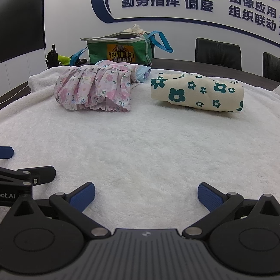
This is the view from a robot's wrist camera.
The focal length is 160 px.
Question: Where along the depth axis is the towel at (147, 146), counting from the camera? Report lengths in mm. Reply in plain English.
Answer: Seen from the camera, the towel at (147, 146) lies at a depth of 206 mm.

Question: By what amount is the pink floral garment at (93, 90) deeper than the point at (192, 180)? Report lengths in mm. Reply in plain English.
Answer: Along the optical axis, the pink floral garment at (93, 90) is offset behind the point at (192, 180) by 121 mm.

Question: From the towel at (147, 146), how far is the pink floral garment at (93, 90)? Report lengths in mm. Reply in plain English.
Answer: The distance separating the towel at (147, 146) and the pink floral garment at (93, 90) is roughly 157 mm.

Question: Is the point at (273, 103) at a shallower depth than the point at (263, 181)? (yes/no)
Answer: no

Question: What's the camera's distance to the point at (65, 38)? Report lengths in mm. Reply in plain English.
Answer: As far as I can tell, the point at (65, 38) is 2236 mm from the camera.

